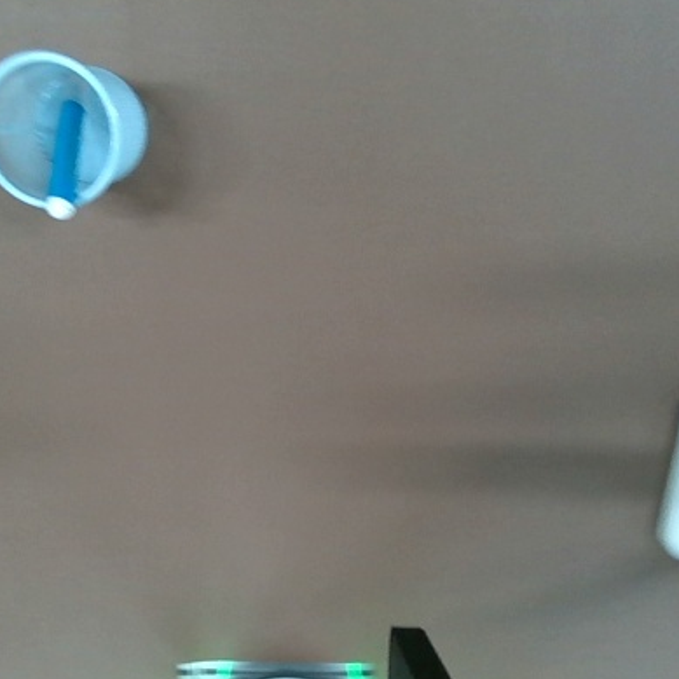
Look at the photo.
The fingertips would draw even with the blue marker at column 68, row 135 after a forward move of 29 centimetres.
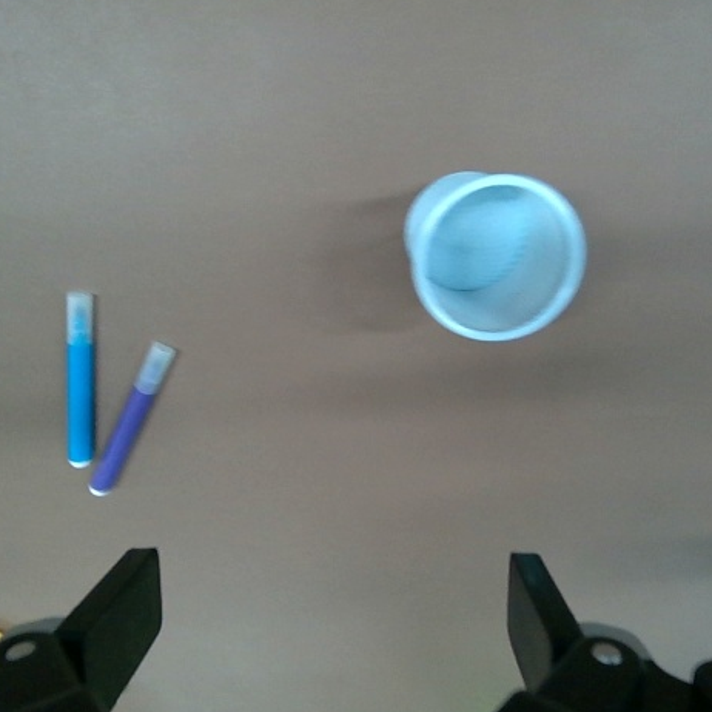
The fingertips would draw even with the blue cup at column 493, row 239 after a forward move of 26 centimetres.
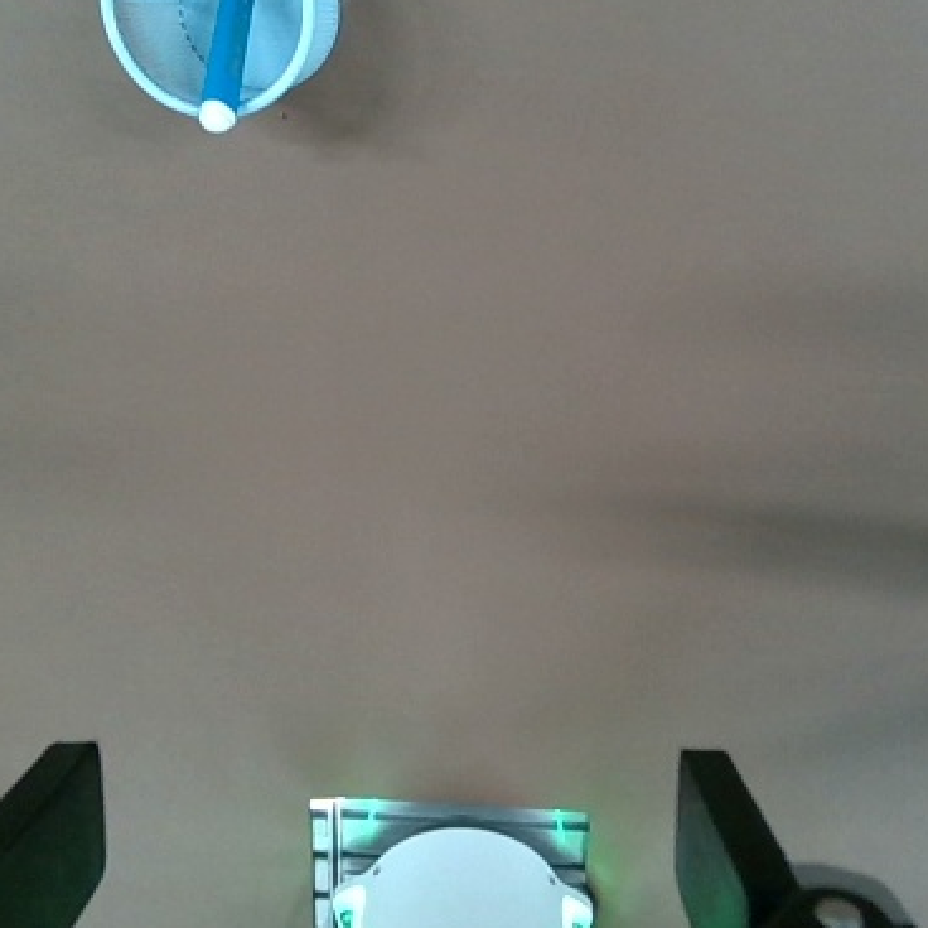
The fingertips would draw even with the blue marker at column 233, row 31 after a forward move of 28 centimetres.
